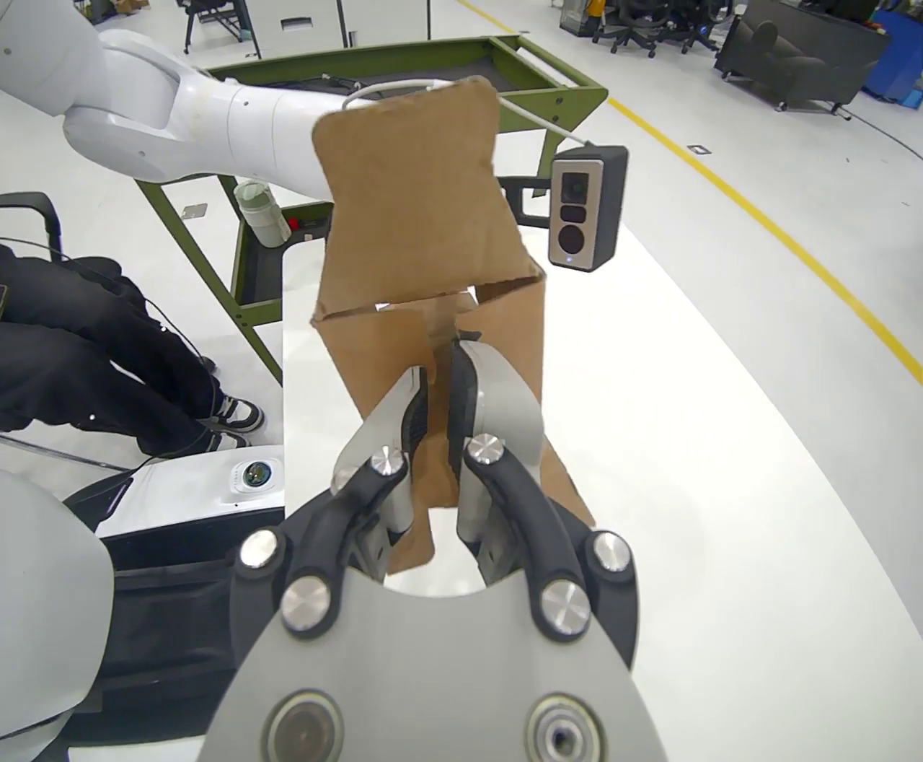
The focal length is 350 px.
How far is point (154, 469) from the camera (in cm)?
64.1
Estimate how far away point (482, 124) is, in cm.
8.9
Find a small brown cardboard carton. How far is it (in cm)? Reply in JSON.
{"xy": [427, 257], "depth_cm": 10.8}
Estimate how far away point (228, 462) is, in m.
0.65
